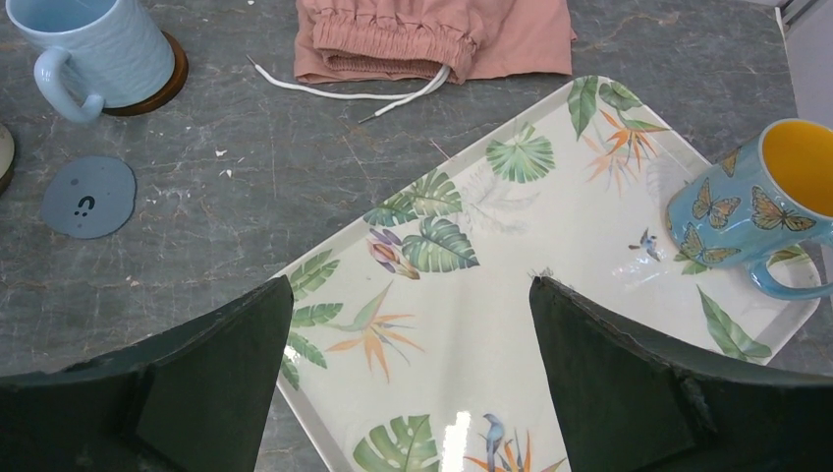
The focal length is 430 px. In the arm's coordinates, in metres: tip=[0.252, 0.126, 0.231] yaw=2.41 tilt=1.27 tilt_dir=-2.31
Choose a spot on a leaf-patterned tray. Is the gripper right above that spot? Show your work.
Leaf-patterned tray: at (412, 383)
Where the gripper would land: (402, 356)
Error right in the image ≈ 0.009 m
Error up in the image ≈ -0.022 m
Image right, in the arm's axes = (cos(yaw), sin(yaw)) = (cos(2.41), sin(2.41)) = (-0.744, 0.668)
Image up, in the arm's axes = (-sin(yaw), cos(yaw)) = (-0.668, -0.744)
Move = error right × image right + error up × image up = 0.009 × (-0.744, 0.668) + (-0.022) × (-0.668, -0.744) = (0.008, 0.022) m
Target = tip + move = (0.252, 0.126) + (0.008, 0.022) = (0.260, 0.148) m
Distance to move = √(0.008² + 0.022²) = 0.023 m
Lined up (within 0.02 m)? 0.023 ≥ 0.02, so no
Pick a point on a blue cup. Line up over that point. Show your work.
Blue cup: at (105, 61)
Where the gripper would land: (402, 356)
Error right in the image ≈ -0.263 m
Error up in the image ≈ 0.239 m
Image right, in the arm's axes = (cos(yaw), sin(yaw)) = (cos(2.41), sin(2.41)) = (-0.744, 0.668)
Image up, in the arm's axes = (-sin(yaw), cos(yaw)) = (-0.668, -0.744)
Move = error right × image right + error up × image up = -0.263 × (-0.744, 0.668) + 0.239 × (-0.668, -0.744) = (0.036, -0.354) m
Target = tip + move = (0.252, 0.126) + (0.036, -0.354) = (0.288, -0.228) m
Distance to move = √(0.036² + (-0.354)²) = 0.356 m
Lined up to begin with (within 0.02 m)? 0.356 ≥ 0.02, so no
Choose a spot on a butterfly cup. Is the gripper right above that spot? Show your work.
Butterfly cup: at (753, 208)
Where the gripper would land: (402, 356)
Error right in the image ≈ 0.259 m
Error up in the image ≈ 0.097 m
Image right, in the arm's axes = (cos(yaw), sin(yaw)) = (cos(2.41), sin(2.41)) = (-0.744, 0.668)
Image up, in the arm's axes = (-sin(yaw), cos(yaw)) = (-0.668, -0.744)
Move = error right × image right + error up × image up = 0.259 × (-0.744, 0.668) + 0.097 × (-0.668, -0.744) = (-0.257, 0.101) m
Target = tip + move = (0.252, 0.126) + (-0.257, 0.101) = (-0.005, 0.227) m
Distance to move = √((-0.257)² + 0.101²) = 0.276 m
Lined up (within 0.02 m)? 0.276 ≥ 0.02, so no
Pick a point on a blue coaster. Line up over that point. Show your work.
Blue coaster: at (90, 191)
Where the gripper would land: (402, 356)
Error right in the image ≈ -0.293 m
Error up in the image ≈ 0.147 m
Image right, in the arm's axes = (cos(yaw), sin(yaw)) = (cos(2.41), sin(2.41)) = (-0.744, 0.668)
Image up, in the arm's axes = (-sin(yaw), cos(yaw)) = (-0.668, -0.744)
Move = error right × image right + error up × image up = -0.293 × (-0.744, 0.668) + 0.147 × (-0.668, -0.744) = (0.120, -0.305) m
Target = tip + move = (0.252, 0.126) + (0.120, -0.305) = (0.372, -0.179) m
Distance to move = √(0.120² + (-0.305)²) = 0.328 m
Lined up to begin with (within 0.02 m)? 0.328 ≥ 0.02, so no
